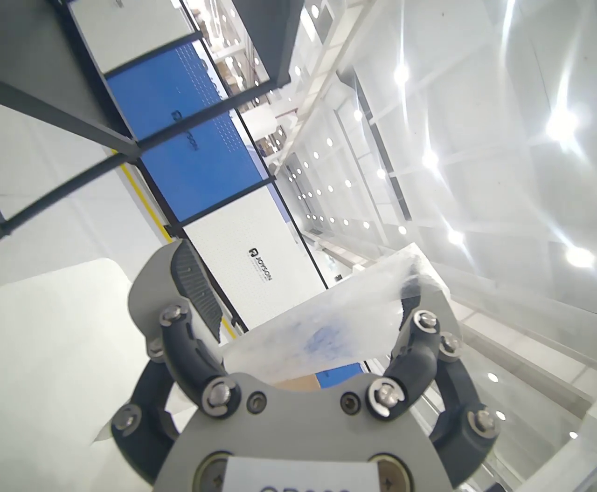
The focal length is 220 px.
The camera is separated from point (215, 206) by 221.7 cm.
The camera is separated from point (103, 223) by 134.0 cm.
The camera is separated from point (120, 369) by 32.3 cm.
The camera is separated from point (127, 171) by 190.9 cm.
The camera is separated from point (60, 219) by 104.8 cm.
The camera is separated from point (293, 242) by 241.0 cm.
